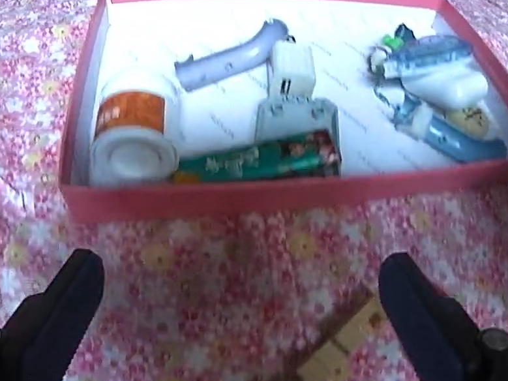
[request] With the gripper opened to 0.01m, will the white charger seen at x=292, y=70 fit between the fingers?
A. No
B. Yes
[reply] A
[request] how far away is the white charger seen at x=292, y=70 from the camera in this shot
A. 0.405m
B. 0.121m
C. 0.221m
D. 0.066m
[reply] C
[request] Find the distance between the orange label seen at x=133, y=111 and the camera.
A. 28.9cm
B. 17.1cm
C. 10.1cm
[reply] B
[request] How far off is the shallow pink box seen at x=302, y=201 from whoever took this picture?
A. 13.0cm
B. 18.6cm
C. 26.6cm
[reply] B
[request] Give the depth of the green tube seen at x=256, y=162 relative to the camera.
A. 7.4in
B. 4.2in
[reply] A
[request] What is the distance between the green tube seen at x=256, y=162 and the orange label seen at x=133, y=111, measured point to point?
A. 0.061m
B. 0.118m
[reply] A
